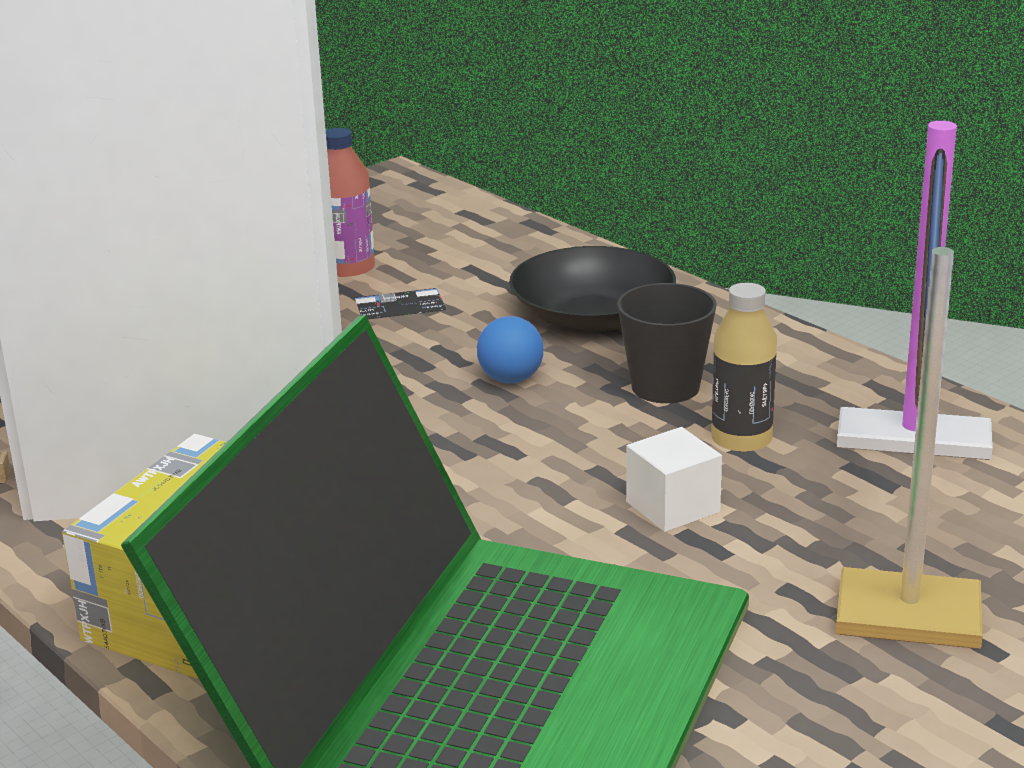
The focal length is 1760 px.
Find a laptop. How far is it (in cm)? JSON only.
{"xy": [408, 602], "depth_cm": 127.9}
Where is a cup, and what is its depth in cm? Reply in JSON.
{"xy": [666, 348], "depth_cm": 155.5}
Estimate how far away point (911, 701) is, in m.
1.21
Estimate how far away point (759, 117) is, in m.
3.73
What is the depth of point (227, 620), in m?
1.11
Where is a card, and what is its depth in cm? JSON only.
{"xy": [400, 303], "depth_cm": 179.3}
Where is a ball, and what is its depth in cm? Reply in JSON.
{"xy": [510, 349], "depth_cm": 159.5}
